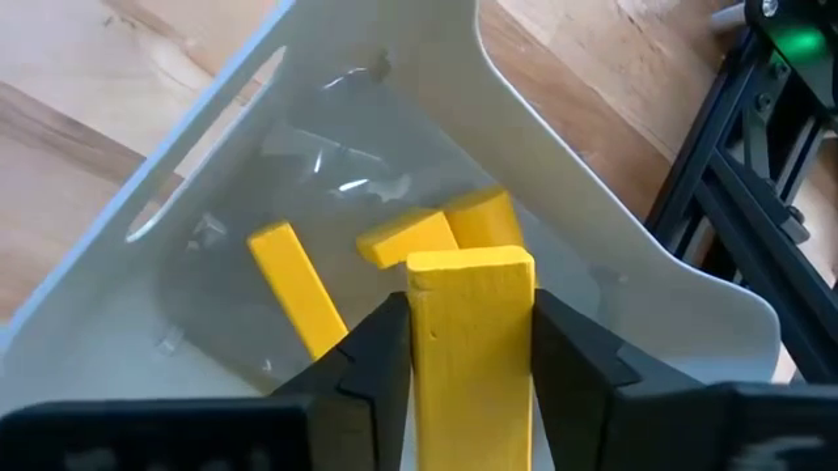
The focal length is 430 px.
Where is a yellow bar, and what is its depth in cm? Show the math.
Location: (283, 262)
Endpoints: (279, 300), (319, 278)
Size in the image = sqrt((319 - 279)**2 + (300 - 278)**2) = 46 px
Physical size ~ 1.4 cm
Distance from the camera = focal length * physical size / size in the image = 430 * 1.4 / 46 = 13.1 cm
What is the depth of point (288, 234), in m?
0.136
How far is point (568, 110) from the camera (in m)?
0.207
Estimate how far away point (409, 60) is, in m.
0.154
